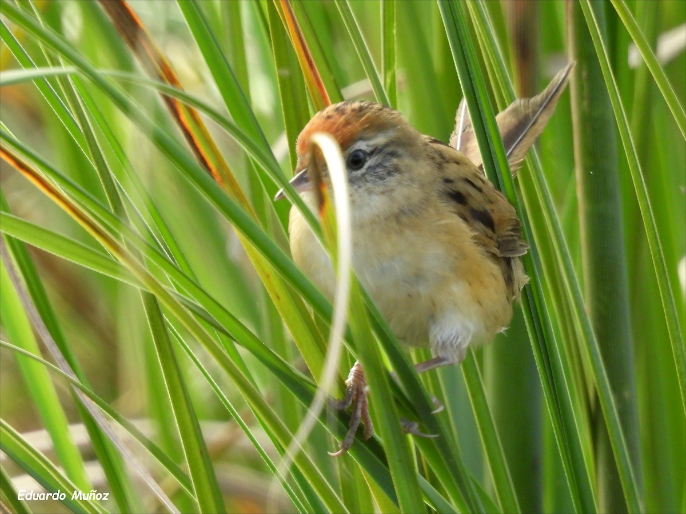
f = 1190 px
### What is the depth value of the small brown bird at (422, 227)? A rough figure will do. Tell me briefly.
About 221 millimetres from the camera.

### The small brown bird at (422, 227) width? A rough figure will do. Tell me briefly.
44 millimetres wide.

